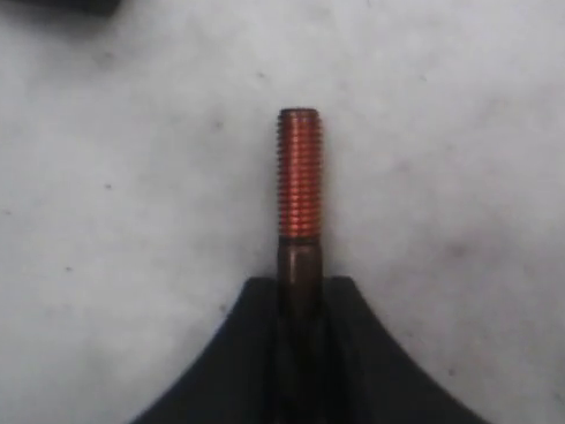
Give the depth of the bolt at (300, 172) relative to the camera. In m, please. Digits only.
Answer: 0.108
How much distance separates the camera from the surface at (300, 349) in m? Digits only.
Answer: 0.108
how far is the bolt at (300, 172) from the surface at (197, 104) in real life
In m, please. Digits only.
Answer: 0.029
